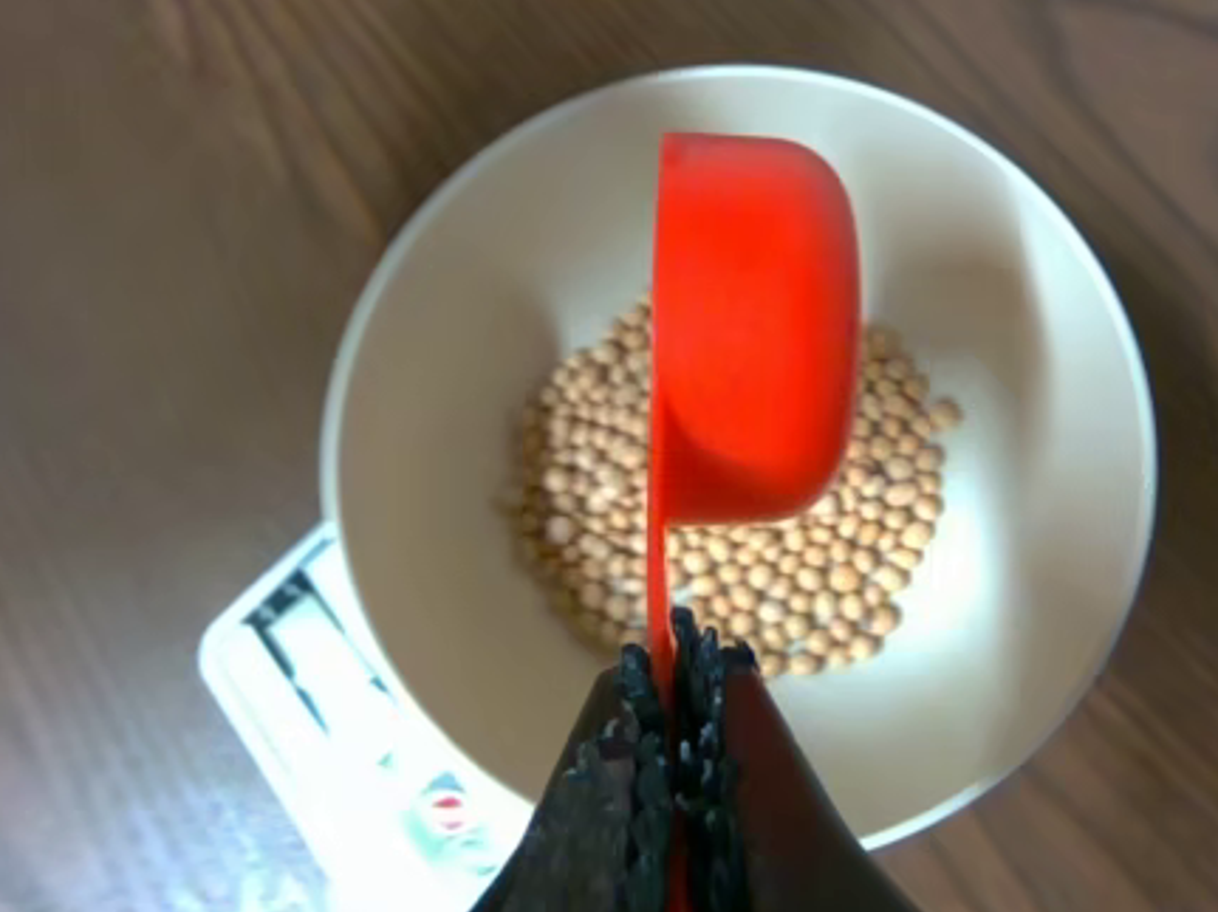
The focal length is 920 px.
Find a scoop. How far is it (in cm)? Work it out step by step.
Location: (755, 255)
Edge pixels: (652, 418), (850, 422)
Size in pixels = sqrt((850 - 652)^2 + (422 - 418)^2) = 198 px
Physical size: about 2.4 cm
Distance from the camera = focal length * physical size / size in pixels = 920 * 2.4 / 198 = 11.2 cm
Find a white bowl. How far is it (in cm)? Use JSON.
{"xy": [518, 261], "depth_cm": 23.5}
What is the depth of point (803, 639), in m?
0.230
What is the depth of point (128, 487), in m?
0.309
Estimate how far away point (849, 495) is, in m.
0.236
